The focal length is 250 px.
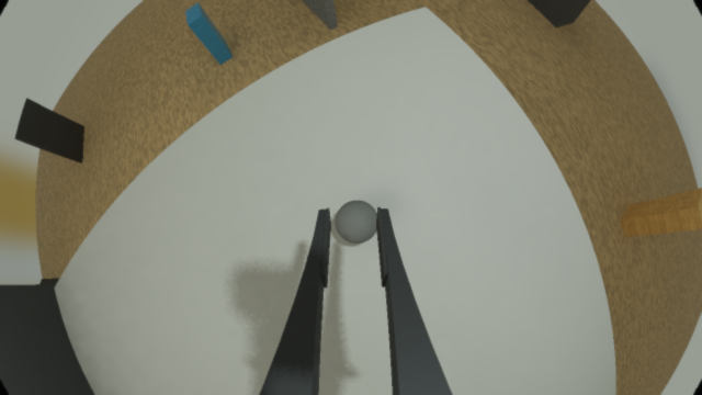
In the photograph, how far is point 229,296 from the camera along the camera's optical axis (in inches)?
9.42

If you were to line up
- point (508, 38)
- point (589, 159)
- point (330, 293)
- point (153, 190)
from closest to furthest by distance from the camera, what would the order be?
point (330, 293) < point (153, 190) < point (589, 159) < point (508, 38)

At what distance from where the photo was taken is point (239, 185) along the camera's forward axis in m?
0.259

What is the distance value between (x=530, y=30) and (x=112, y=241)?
2.545 metres

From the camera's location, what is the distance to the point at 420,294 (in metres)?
0.226

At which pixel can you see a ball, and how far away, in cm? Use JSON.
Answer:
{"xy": [357, 222], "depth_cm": 20.3}

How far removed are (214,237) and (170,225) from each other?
3.07 inches

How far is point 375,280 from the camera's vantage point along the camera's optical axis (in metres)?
0.232

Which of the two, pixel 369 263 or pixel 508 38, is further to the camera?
pixel 508 38

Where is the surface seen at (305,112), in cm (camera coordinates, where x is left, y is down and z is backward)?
(5.2, -9.7, -26.7)

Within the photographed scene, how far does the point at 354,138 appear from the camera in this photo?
25.7 centimetres

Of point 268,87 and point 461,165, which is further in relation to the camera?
point 268,87

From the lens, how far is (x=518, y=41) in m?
1.264

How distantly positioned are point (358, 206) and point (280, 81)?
19.3 cm

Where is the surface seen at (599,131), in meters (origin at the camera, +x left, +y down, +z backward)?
(-1.857, -0.496, -1.111)

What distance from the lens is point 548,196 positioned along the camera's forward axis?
230 millimetres

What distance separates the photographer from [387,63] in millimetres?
271

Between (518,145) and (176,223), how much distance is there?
1.429ft
